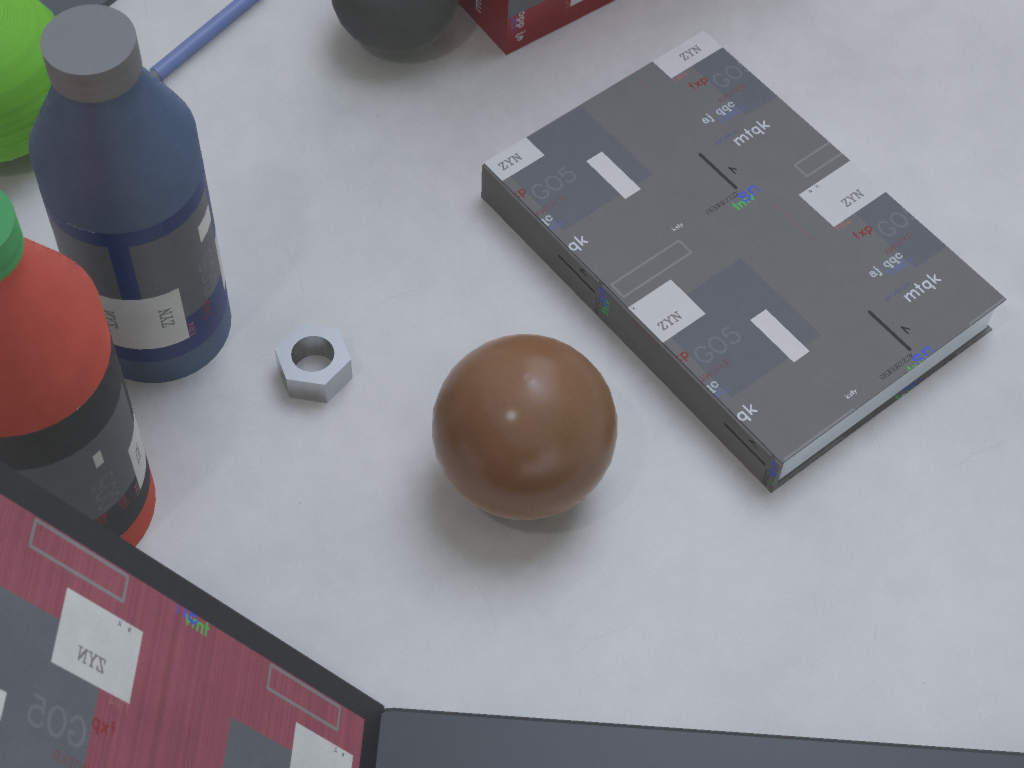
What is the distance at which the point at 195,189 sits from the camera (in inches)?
23.74

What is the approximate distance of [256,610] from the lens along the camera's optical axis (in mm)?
624

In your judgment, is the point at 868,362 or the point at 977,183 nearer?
the point at 868,362

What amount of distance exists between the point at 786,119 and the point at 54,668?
39.6 cm

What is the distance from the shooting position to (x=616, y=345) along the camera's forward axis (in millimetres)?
689

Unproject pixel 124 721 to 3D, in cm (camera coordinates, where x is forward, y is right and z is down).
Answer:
(48.2, -10.7, 9.3)

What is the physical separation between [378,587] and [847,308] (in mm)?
209

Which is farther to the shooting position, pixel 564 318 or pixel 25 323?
pixel 564 318

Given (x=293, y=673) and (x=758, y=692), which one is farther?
(x=758, y=692)

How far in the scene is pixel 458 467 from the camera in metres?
0.609

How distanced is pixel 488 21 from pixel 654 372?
0.187 meters

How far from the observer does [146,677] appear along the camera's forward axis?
0.494 meters

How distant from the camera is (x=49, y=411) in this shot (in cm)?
53.8

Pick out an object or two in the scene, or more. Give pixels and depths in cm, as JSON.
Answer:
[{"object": "bottle", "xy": [130, 195], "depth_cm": 57.9}, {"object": "book", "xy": [739, 256], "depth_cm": 68.6}]

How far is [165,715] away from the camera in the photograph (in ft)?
1.632

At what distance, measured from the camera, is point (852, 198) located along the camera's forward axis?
27.70 inches

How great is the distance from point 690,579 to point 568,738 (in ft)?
0.266

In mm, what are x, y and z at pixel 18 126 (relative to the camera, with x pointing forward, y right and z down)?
(690, -194, -101)
